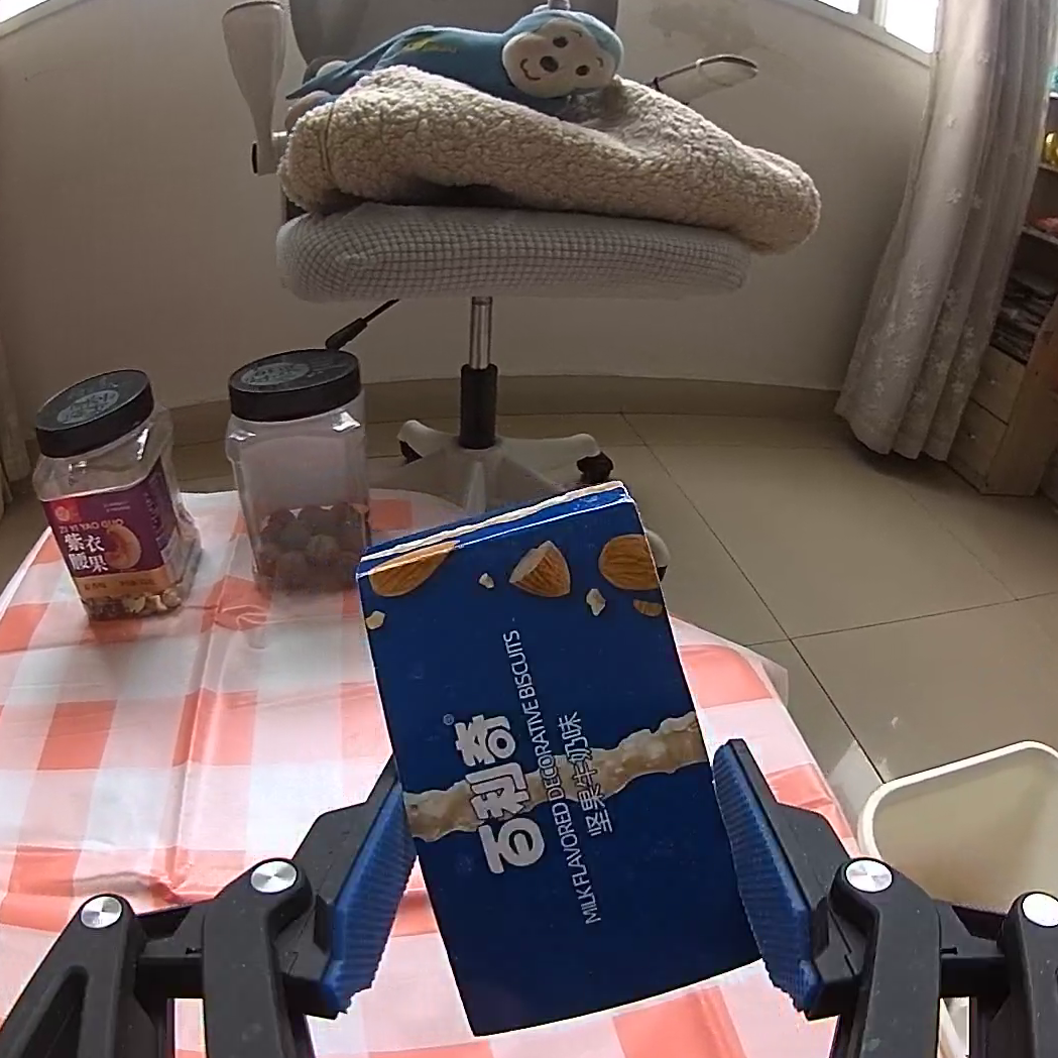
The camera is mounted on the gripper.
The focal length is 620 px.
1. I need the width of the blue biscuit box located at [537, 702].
5.3 centimeters
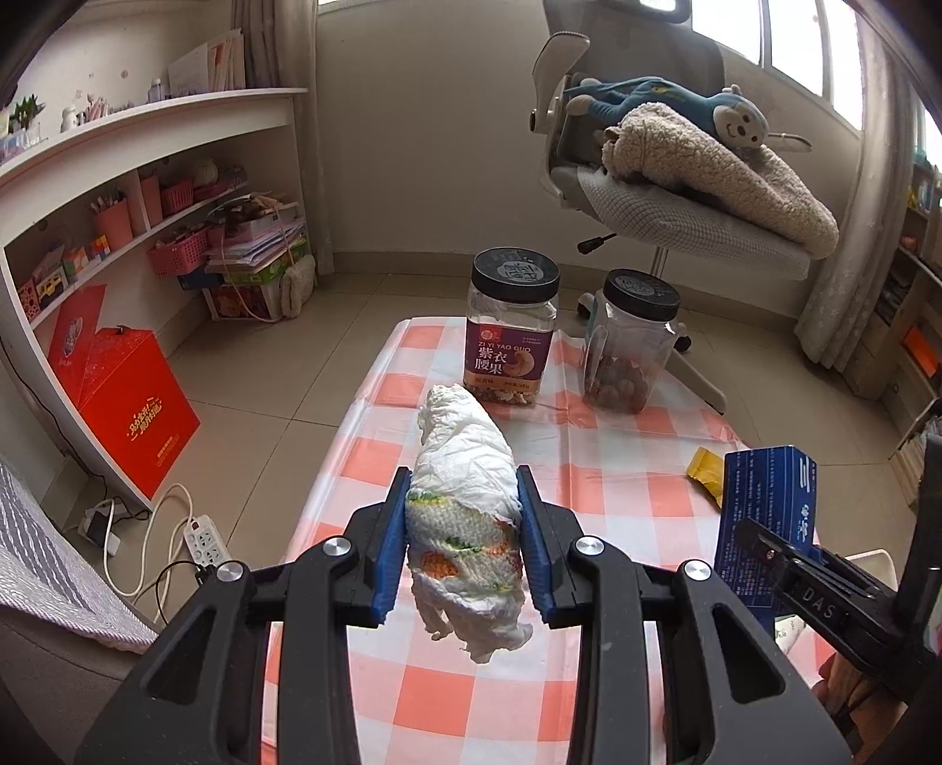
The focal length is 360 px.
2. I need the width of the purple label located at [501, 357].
9.0 centimeters
